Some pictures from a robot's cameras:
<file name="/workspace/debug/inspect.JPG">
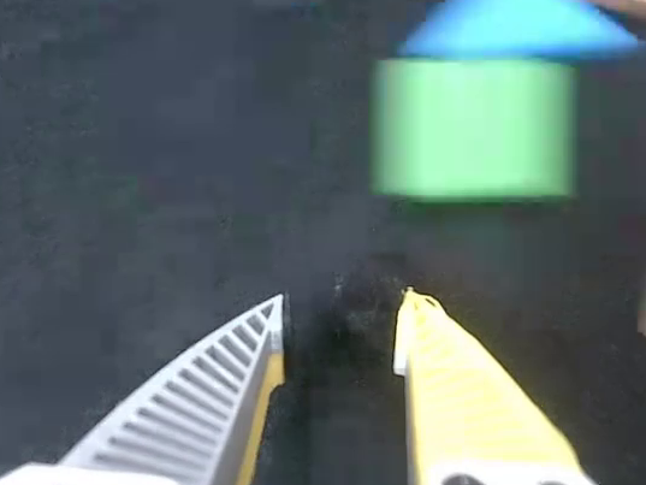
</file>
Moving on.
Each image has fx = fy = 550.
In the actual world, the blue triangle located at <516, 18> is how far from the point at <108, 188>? They're about 11.6 cm apart.
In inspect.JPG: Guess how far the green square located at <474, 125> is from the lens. 14.3 cm from the camera.
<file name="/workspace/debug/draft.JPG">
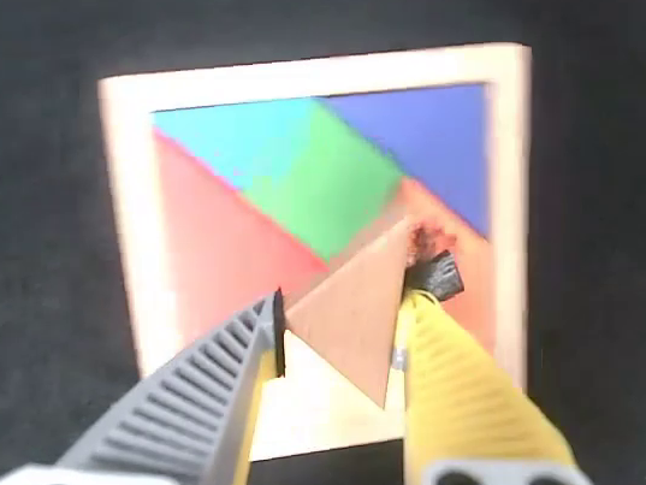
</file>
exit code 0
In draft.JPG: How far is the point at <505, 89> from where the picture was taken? Maybe 16.2 cm.
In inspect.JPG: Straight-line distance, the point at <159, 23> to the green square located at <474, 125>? About 8.7 cm apart.
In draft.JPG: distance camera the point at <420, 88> I'd estimate 16.0 cm.
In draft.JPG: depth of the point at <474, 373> 10.3 cm, roughly.
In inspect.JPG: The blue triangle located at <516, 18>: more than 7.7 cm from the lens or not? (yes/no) yes
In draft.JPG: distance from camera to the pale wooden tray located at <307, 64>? The camera is 15.6 cm from the pale wooden tray located at <307, 64>.
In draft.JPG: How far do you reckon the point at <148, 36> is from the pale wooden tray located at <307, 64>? Close to 4.5 cm.
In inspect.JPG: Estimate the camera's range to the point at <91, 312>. I'd estimate 13.9 cm.
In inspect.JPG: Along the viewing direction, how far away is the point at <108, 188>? 14.0 cm from the camera.
